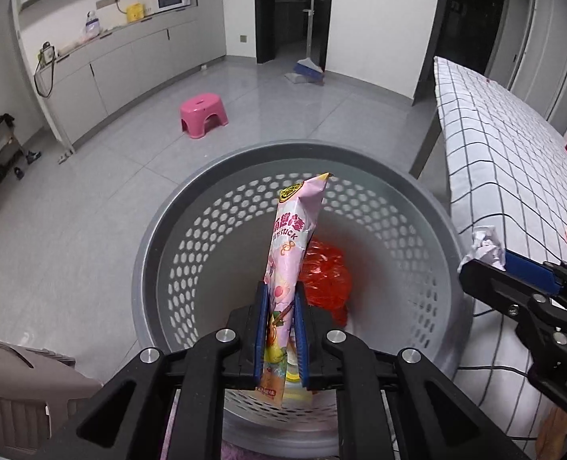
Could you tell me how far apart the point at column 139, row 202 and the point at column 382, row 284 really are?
48.0 inches.
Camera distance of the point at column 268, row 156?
9.4 inches.
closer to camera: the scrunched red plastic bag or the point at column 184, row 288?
The point at column 184, row 288.
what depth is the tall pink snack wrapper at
4.8 inches.
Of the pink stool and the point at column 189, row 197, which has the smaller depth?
The point at column 189, row 197.
